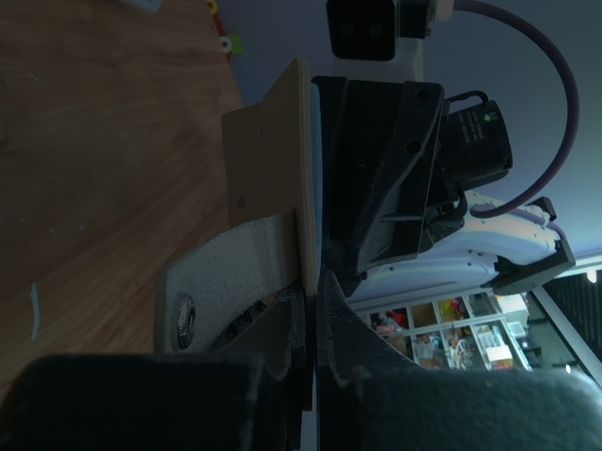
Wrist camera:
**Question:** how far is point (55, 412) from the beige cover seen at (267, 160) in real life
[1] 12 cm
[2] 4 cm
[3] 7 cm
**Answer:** 1

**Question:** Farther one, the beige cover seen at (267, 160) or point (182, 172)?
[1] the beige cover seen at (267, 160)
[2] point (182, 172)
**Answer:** 2

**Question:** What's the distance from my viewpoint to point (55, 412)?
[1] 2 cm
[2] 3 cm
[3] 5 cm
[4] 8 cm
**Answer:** 2

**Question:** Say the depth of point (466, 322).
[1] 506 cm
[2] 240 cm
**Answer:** 1

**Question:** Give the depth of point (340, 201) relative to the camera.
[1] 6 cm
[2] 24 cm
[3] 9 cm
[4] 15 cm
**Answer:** 2

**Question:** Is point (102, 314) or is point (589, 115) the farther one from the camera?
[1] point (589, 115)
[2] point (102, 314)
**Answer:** 1

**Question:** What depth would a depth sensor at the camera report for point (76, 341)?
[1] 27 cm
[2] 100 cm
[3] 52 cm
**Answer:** 1

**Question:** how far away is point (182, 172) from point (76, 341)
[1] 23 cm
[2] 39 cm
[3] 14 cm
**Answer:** 1

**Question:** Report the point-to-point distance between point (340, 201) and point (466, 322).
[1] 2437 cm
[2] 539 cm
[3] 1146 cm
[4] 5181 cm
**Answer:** 2

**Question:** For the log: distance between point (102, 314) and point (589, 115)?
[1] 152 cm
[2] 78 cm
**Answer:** 2

